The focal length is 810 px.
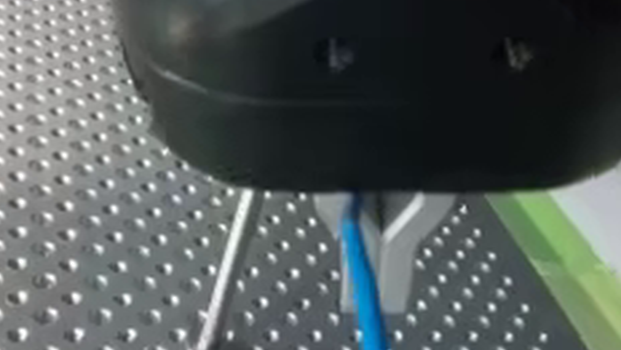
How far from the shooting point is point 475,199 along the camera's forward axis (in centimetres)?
48.1

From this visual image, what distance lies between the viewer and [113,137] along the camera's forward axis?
0.427 meters

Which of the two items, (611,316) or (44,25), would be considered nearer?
(611,316)

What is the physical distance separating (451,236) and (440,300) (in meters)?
0.060

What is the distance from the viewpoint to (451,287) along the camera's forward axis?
40.3 cm

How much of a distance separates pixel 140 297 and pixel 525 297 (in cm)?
19.8

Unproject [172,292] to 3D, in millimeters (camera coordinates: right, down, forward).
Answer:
(-59, 50, 343)

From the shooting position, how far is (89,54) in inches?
19.33

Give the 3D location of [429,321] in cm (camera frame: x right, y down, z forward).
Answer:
(5.6, 6.9, 37.6)

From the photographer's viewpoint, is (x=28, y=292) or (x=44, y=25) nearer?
(x=28, y=292)

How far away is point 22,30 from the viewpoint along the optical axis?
49.3 centimetres

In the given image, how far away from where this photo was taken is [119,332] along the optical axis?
316 millimetres

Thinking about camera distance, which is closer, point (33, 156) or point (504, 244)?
point (33, 156)

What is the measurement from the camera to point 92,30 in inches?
20.39

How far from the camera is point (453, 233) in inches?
17.50

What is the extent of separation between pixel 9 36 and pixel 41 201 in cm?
15.6

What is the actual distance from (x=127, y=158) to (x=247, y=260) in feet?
0.289
